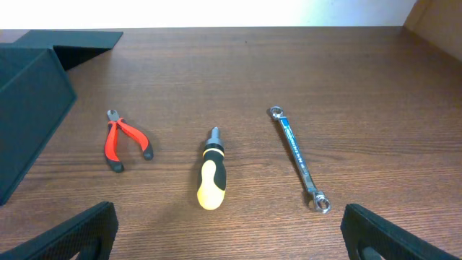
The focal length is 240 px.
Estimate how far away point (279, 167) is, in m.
0.281
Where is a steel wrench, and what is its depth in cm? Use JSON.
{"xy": [299, 159], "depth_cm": 28.3}
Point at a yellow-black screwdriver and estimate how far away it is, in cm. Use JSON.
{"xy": [213, 177], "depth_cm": 23.3}
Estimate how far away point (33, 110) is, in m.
0.272
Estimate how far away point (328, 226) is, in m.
0.232
